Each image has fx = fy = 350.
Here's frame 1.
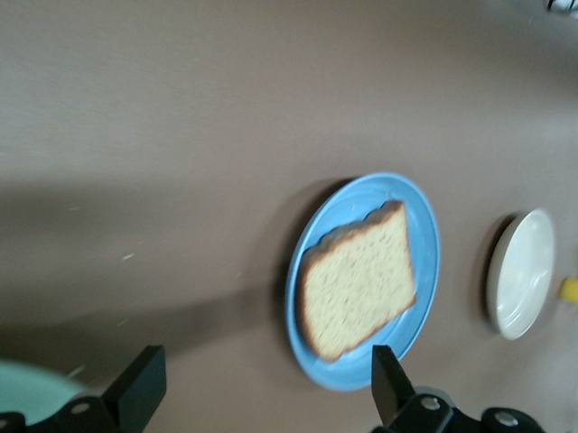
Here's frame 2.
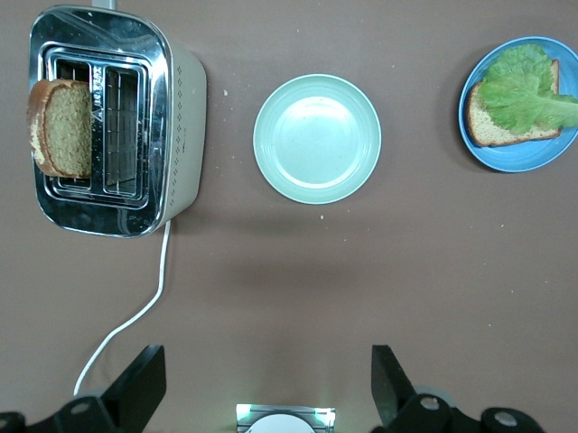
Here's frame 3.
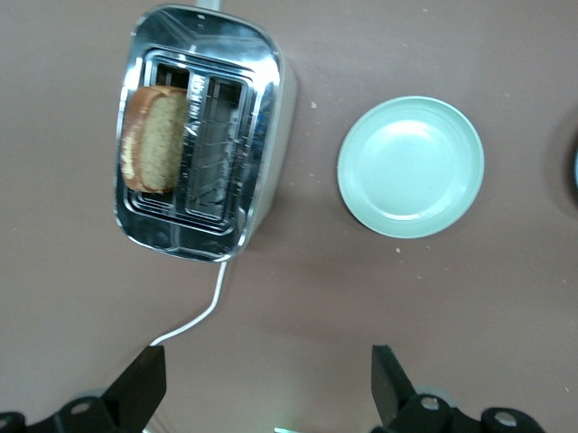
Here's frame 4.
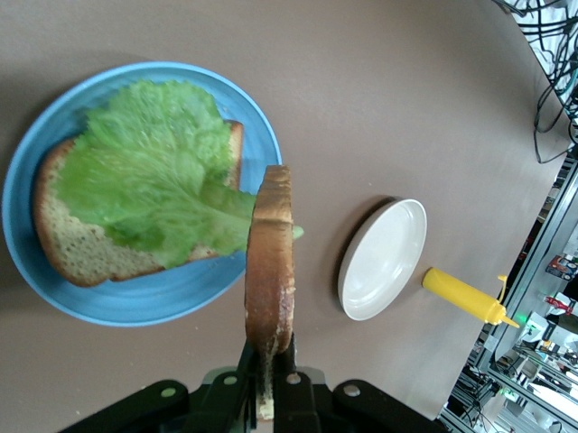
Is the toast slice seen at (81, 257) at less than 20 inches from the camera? yes
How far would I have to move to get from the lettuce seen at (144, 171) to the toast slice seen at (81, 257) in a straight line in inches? 2.9 inches
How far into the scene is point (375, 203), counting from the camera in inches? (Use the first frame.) 13.3 inches
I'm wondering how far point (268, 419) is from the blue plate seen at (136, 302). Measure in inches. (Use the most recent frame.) 7.0 inches
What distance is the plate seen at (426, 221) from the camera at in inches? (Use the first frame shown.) 14.5 inches
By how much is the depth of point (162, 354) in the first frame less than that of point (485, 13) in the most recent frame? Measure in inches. 13.8 inches
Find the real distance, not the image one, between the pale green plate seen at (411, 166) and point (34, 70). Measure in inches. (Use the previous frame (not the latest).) 23.0 inches
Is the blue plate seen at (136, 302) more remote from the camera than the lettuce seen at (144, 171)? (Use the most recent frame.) yes
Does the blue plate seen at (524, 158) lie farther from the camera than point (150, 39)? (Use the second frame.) yes
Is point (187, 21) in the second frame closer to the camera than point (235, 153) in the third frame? no
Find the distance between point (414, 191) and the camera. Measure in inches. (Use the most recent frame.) 22.0 inches
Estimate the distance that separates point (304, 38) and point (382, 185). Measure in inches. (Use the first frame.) 5.8 inches
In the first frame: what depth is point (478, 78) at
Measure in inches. 17.0 inches
